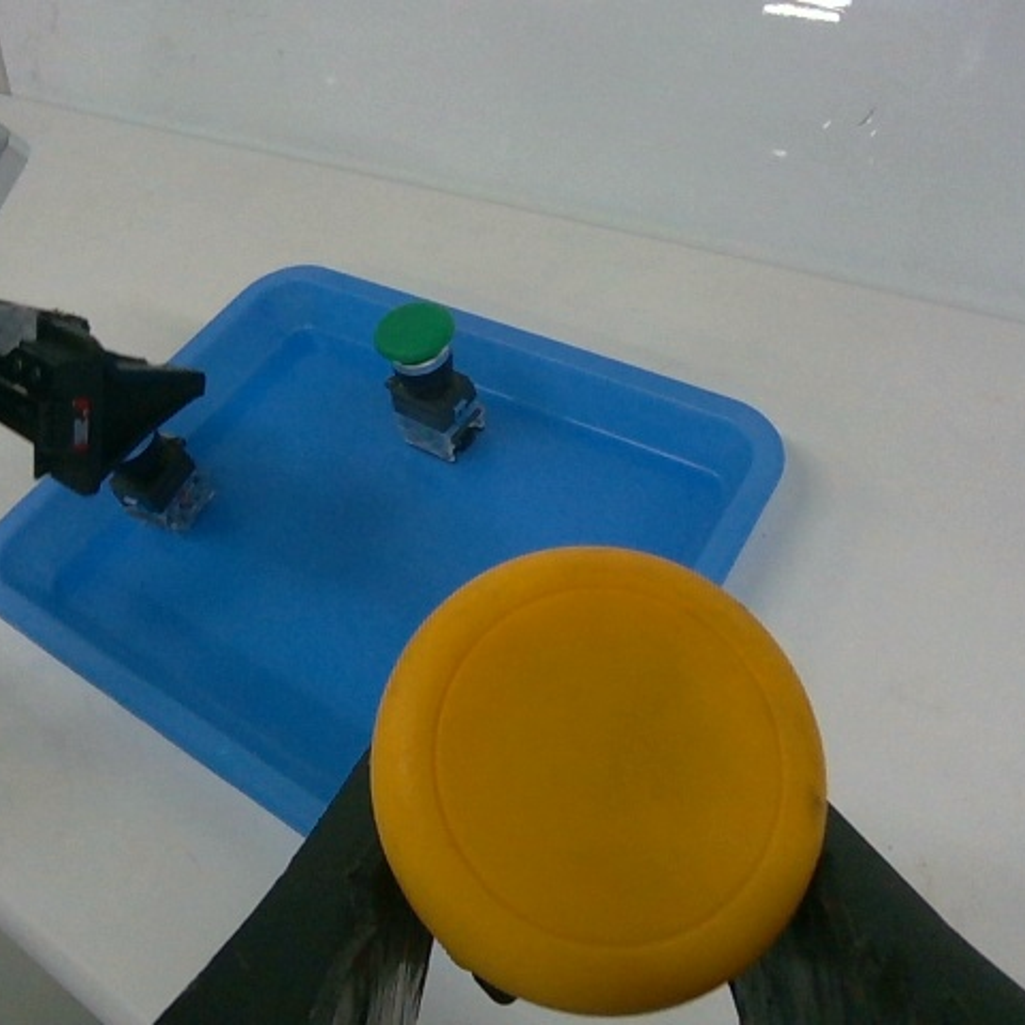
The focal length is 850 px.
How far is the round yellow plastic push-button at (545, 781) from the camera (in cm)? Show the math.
Actual size: about 3.8 cm
Edges: (372, 781), (823, 781)
Size in the image = 823 - 372 = 451 px
Distance = focal length * actual size / size in the image = 850 * 3.8 / 451 = 7.2 cm
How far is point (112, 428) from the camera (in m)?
0.359
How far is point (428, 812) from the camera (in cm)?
6.8
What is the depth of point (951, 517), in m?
0.380
